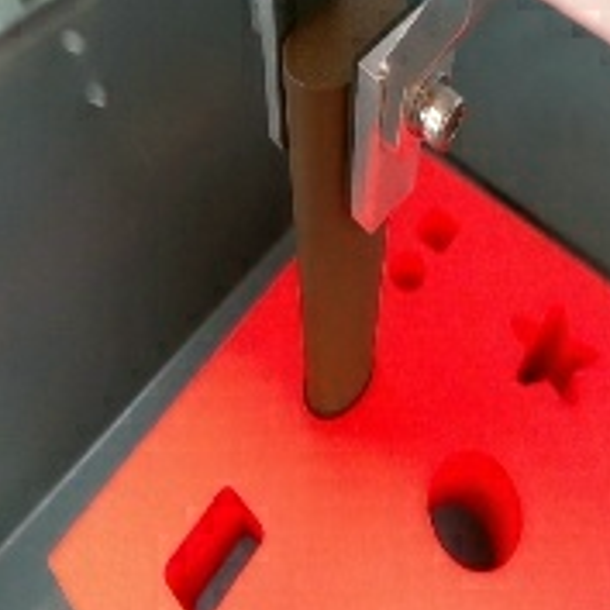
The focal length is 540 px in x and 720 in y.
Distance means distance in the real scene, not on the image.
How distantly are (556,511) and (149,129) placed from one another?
21.9 centimetres

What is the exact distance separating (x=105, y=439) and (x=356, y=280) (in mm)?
180

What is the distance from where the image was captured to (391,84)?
0.371ft

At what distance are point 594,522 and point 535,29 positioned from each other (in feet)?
0.717

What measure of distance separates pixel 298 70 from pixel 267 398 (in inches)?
5.47

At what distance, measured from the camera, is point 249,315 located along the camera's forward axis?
258 millimetres

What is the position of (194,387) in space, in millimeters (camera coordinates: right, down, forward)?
(-49, 28, 244)

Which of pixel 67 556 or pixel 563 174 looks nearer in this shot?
pixel 67 556

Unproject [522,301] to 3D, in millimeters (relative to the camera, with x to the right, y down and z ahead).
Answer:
(102, -1, 250)

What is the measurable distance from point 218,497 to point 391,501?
0.070 m

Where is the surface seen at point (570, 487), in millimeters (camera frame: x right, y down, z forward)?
(105, 54, 213)

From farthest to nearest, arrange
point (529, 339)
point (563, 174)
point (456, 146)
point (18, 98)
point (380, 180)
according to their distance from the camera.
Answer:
point (456, 146) → point (563, 174) → point (529, 339) → point (18, 98) → point (380, 180)

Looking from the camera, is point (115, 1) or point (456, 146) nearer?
point (115, 1)

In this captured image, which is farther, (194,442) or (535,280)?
(535,280)

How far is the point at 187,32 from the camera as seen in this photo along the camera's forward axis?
0.257m

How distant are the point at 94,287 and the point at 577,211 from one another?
0.887ft

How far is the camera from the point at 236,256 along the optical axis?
1.051 feet

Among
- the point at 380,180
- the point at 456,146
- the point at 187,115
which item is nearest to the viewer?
the point at 380,180

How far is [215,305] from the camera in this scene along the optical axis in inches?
12.56

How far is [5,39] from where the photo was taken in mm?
208

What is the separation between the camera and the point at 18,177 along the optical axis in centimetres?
22.6

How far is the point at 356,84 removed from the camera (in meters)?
0.118

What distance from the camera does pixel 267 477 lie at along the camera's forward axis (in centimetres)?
22.5
